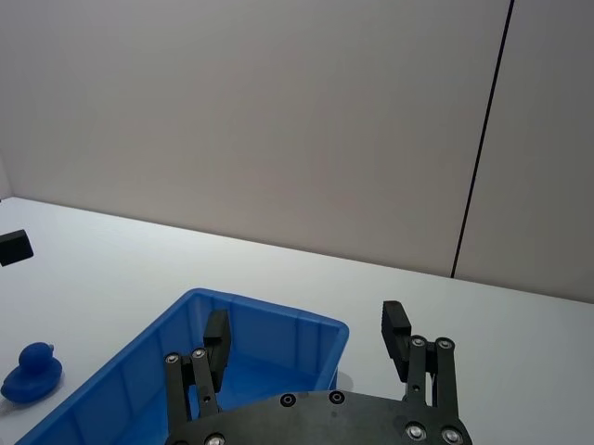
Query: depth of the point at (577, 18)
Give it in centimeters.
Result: The camera sees the point at (577, 18) at a depth of 39.8 centimeters.
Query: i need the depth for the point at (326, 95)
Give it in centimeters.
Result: From where the picture was taken, the point at (326, 95) is about 53.1 centimeters away.
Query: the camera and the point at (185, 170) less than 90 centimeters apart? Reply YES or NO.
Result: YES.
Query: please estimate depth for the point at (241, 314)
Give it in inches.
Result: Relative to the camera, the point at (241, 314) sits at a depth of 15.0 inches.
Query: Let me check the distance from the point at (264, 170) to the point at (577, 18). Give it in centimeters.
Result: The point at (577, 18) lies at a distance from the point at (264, 170) of about 44.1 centimeters.
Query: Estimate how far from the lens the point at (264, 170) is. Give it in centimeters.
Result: The depth of the point at (264, 170) is 61.4 centimeters.
